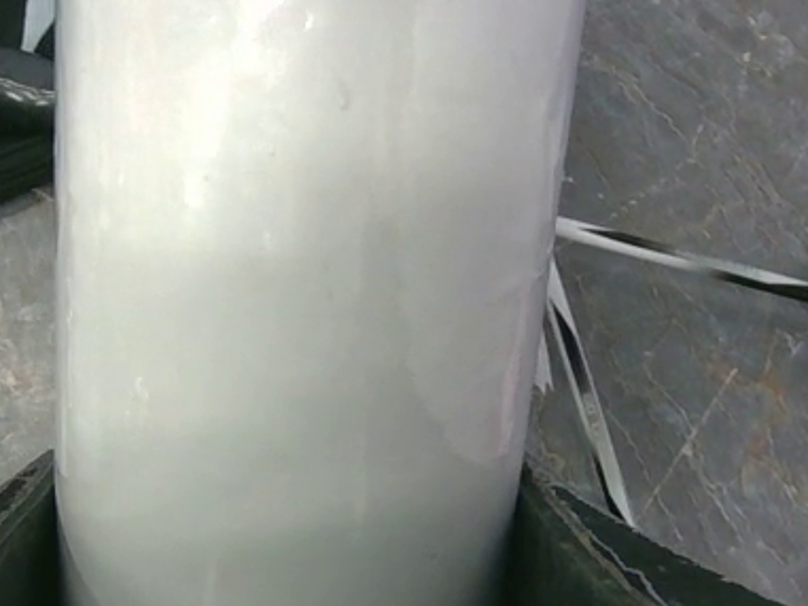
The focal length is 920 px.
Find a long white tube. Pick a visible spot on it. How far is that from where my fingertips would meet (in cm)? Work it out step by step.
Where the fingertips would meet: at (286, 466), depth ≈ 15.0 cm
Long white tube: at (323, 1), depth ≈ 8.5 cm
Forward = object depth - fingertip depth = 8.5 - 15.0 = -6.5 cm
Right of the fingertips ≈ 0.4 cm
Down from the fingertips ≈ -5.0 cm
Distance = sqrt(forward^2 + right^2 + down^2) = sqrt((-6.5)^2 + 0.4^2 + (-5.0)^2) = 8.2 cm
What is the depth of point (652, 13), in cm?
36.3
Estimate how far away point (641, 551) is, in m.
0.099
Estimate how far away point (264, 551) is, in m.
0.099
